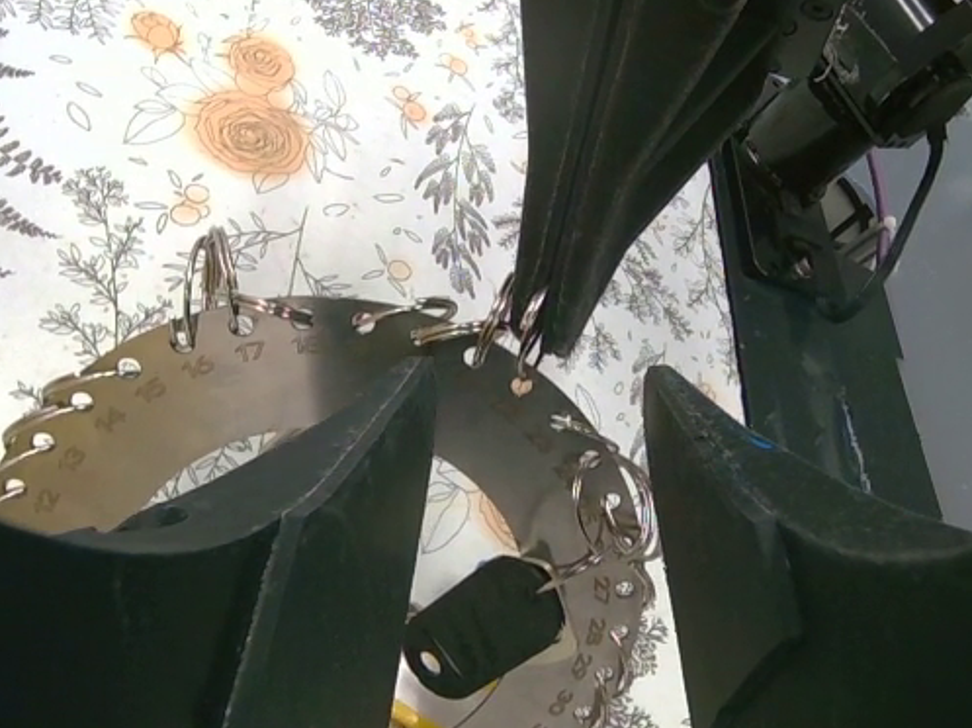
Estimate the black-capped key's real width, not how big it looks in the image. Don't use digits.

two centimetres

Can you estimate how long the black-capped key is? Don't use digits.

three centimetres

